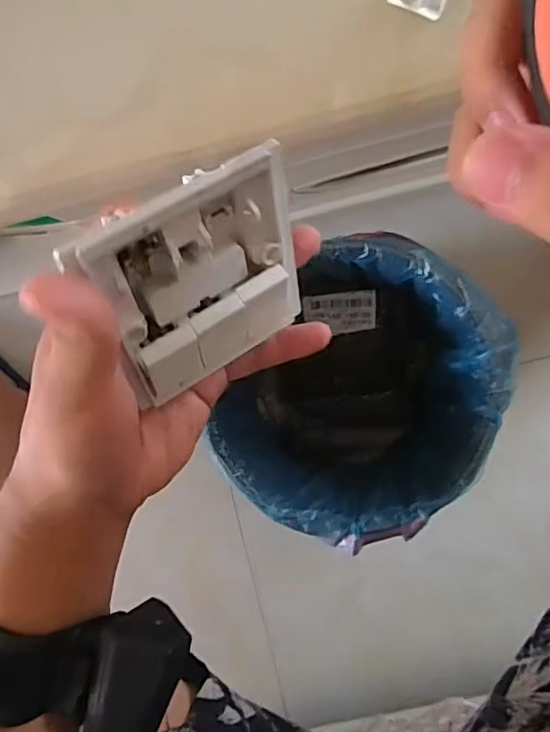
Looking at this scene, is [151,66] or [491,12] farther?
[151,66]

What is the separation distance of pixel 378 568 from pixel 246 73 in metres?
0.692

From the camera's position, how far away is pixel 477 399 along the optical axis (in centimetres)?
48.8

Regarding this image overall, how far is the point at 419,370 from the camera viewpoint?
25.28 inches

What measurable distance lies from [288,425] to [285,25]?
1.420 feet

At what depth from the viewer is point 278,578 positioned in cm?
80.2

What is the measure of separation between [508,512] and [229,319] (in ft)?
2.451

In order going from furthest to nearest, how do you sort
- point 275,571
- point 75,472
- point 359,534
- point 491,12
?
point 275,571
point 359,534
point 75,472
point 491,12

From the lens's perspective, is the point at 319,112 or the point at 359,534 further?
the point at 359,534

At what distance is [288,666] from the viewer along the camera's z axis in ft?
2.631

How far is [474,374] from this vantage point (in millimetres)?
497

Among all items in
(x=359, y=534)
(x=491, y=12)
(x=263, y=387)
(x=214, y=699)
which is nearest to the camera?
(x=491, y=12)

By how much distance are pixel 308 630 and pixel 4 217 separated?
0.697 m

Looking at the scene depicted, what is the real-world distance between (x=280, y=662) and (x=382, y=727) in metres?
0.173

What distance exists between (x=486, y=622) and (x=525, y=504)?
17.2cm

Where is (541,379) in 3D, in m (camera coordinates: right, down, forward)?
(0.383, 0.019, 0.835)

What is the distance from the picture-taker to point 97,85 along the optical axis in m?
0.313

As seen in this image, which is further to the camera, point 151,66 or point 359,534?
point 359,534

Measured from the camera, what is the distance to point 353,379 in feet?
2.134

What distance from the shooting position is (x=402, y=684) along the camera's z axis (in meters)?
0.801

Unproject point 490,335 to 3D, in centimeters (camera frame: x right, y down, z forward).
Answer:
(17.7, -2.5, 47.6)

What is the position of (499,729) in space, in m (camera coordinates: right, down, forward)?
(0.162, 0.264, 0.420)

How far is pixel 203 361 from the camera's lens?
9.14 inches
